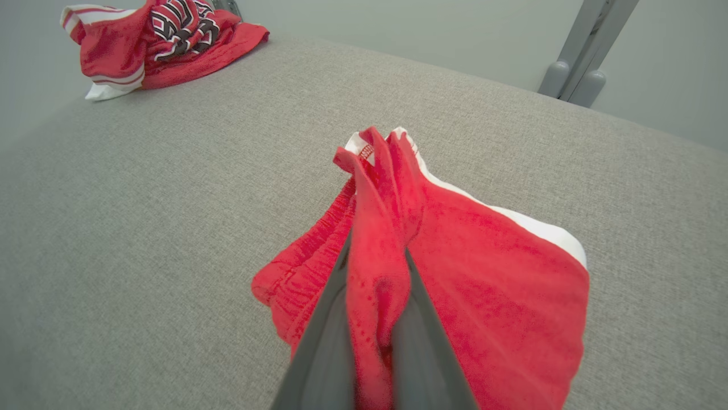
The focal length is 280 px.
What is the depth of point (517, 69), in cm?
60.9
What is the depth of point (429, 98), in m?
0.299
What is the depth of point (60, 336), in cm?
19.9
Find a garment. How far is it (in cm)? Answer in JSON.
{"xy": [155, 46], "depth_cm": 32.0}
